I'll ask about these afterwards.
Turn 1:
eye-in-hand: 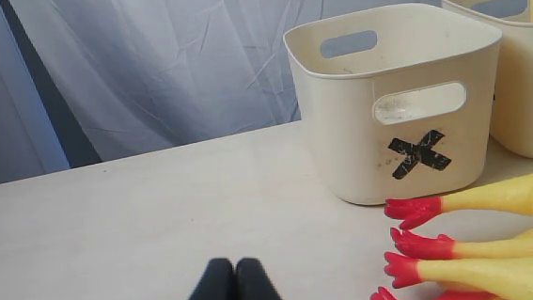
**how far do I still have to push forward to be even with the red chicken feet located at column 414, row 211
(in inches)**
Roughly 7.9 inches.

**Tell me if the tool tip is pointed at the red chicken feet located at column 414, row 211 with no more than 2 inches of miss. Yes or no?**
No.

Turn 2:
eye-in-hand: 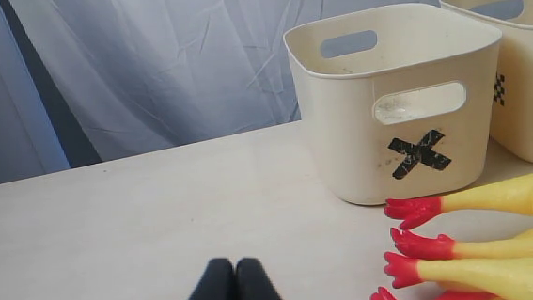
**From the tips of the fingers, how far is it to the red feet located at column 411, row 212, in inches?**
Roughly 9.6 inches.

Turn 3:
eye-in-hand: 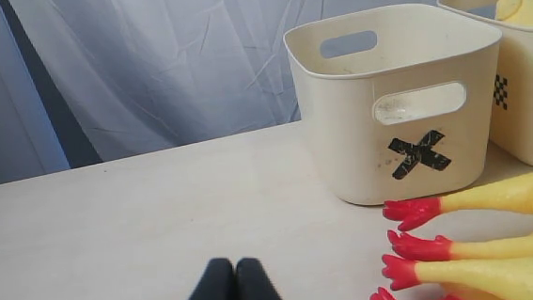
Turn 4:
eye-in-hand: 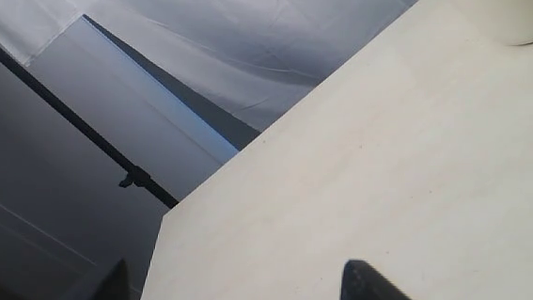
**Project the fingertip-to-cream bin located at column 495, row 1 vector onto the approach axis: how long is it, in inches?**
Roughly 11.6 inches.

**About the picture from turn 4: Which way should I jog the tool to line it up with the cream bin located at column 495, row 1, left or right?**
Right.

